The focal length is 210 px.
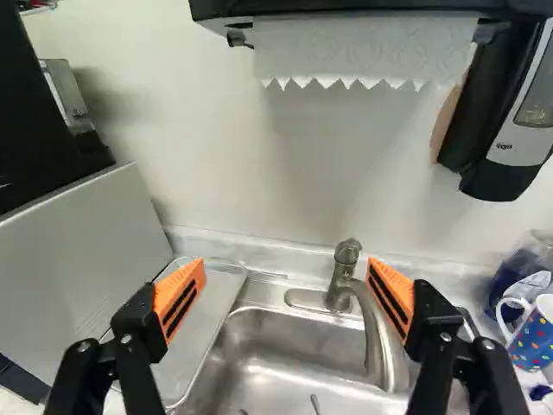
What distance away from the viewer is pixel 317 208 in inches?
19.11

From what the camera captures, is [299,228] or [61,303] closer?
[61,303]

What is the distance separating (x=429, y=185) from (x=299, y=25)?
1.223ft

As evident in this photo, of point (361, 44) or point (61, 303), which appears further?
point (61, 303)

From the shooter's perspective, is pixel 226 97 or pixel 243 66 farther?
pixel 226 97

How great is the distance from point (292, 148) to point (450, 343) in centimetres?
38.6

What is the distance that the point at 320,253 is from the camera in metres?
0.527

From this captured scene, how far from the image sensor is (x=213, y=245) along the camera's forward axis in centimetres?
58.9

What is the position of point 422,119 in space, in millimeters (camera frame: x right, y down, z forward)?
(238, -166, 348)

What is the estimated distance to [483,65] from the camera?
0.882 ft

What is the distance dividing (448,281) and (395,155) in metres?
0.337

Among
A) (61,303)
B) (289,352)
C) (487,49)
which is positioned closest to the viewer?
(487,49)

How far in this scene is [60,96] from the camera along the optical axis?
1.002ft

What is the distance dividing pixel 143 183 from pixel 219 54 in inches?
12.13

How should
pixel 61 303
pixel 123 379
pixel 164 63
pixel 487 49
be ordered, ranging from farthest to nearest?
pixel 164 63 → pixel 61 303 → pixel 487 49 → pixel 123 379

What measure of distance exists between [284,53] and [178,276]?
0.211 metres

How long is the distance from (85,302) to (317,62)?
0.514 m

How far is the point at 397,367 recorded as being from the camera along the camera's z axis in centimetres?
23.3

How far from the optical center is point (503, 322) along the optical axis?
383 mm

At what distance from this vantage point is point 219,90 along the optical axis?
1.269 feet

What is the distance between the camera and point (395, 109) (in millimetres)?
348

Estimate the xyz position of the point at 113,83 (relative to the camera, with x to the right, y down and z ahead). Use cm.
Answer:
(-35.6, -27.8, 41.9)

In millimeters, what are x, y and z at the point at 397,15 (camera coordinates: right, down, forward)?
(89, -156, 154)
